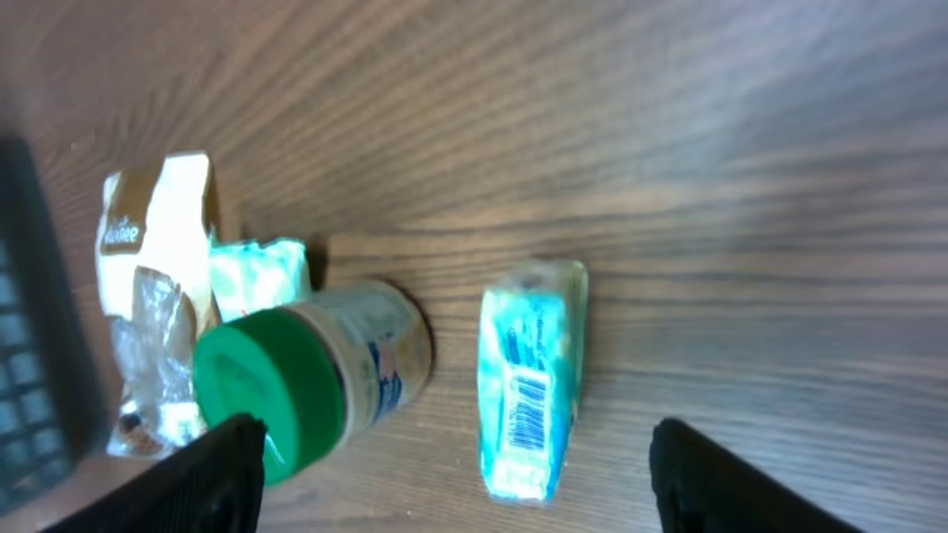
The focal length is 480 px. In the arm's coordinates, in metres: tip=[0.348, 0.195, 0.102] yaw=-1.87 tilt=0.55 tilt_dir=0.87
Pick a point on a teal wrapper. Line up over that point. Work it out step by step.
Teal wrapper: at (531, 345)
Spot straight below the gripper: (574, 336)
Offset right in the picture ≈ -0.012 m
Offset up in the picture ≈ -0.003 m
Picture right, in the arm's axes = (cos(yaw), sin(yaw)) = (cos(-1.87), sin(-1.87)) = (-0.295, -0.956)
Picture up, in the arm's axes = (-sin(yaw), cos(yaw)) = (0.956, -0.295)
Move = offset right × picture right + offset up × picture up = -0.012 × (-0.295, -0.956) + (-0.003) × (0.956, -0.295) = (0.001, 0.012) m
New position = tip + move = (0.348, 0.195) + (0.001, 0.012) = (0.349, 0.207) m
Distance to move = √(0.001² + 0.012²) = 0.012 m
Lined up to begin with (within 0.02 m)? 0.012 < 0.02, so yes
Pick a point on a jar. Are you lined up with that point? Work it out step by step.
Jar: at (314, 364)
Spot straight below the gripper: (574, 336)
Offset right in the picture ≈ -0.089 m
Offset up in the picture ≈ -0.020 m
Picture right, in the arm's axes = (cos(yaw), sin(yaw)) = (cos(-1.87), sin(-1.87)) = (-0.295, -0.956)
Picture up, in the arm's axes = (-sin(yaw), cos(yaw)) = (0.956, -0.295)
Move = offset right × picture right + offset up × picture up = -0.089 × (-0.295, -0.956) + (-0.020) × (0.956, -0.295) = (0.007, 0.091) m
New position = tip + move = (0.348, 0.195) + (0.007, 0.091) = (0.355, 0.286) m
Distance to move = √(0.007² + 0.091²) = 0.091 m
Lined up (within 0.02 m)? 0.091 ≥ 0.02, so no
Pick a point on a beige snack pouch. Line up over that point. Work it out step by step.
Beige snack pouch: at (159, 212)
Spot straight below the gripper: (574, 336)
Offset right in the picture ≈ -0.283 m
Offset up in the picture ≈ 0.021 m
Picture right, in the arm's axes = (cos(yaw), sin(yaw)) = (cos(-1.87), sin(-1.87)) = (-0.295, -0.956)
Picture up, in the arm's axes = (-sin(yaw), cos(yaw)) = (0.956, -0.295)
Move = offset right × picture right + offset up × picture up = -0.283 × (-0.295, -0.956) + 0.021 × (0.956, -0.295) = (0.104, 0.264) m
New position = tip + move = (0.348, 0.195) + (0.104, 0.264) = (0.452, 0.459) m
Distance to move = √(0.104² + 0.264²) = 0.284 m
Lined up to begin with (within 0.02 m)? 0.284 ≥ 0.02, so no
